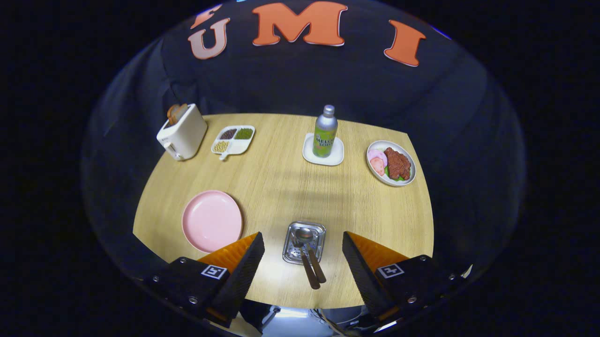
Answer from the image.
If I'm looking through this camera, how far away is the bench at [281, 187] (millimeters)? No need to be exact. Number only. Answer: 442
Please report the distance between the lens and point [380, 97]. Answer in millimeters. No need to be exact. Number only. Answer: 527
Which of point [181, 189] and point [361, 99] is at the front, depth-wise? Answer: point [181, 189]
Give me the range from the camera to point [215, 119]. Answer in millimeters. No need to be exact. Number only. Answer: 625
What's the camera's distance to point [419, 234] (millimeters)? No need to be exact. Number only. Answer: 345
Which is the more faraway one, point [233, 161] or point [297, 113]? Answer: point [297, 113]
